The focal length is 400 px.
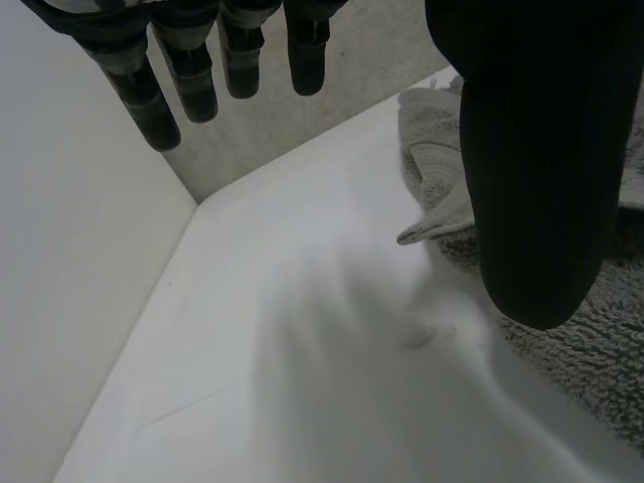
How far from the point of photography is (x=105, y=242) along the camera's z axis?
425 mm

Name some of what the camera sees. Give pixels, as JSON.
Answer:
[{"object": "towel", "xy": [594, 352]}]

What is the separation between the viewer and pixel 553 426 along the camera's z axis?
0.443 ft

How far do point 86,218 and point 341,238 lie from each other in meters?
0.281

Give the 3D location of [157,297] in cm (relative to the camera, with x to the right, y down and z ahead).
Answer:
(-18.3, 5.8, 43.7)

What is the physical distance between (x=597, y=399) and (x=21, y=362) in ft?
1.113

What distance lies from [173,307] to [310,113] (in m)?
0.442

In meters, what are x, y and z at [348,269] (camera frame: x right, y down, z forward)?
(0.018, 0.017, 0.278)

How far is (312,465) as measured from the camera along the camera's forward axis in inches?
6.64

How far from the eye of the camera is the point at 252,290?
0.327 metres

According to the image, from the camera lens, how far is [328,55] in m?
0.655

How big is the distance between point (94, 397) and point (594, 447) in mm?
338

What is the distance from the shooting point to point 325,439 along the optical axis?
0.575 ft

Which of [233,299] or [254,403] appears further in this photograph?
[233,299]

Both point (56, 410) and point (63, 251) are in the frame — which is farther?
point (63, 251)

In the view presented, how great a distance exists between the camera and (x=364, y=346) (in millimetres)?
209

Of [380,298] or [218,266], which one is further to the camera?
[218,266]

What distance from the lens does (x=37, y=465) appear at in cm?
25.3
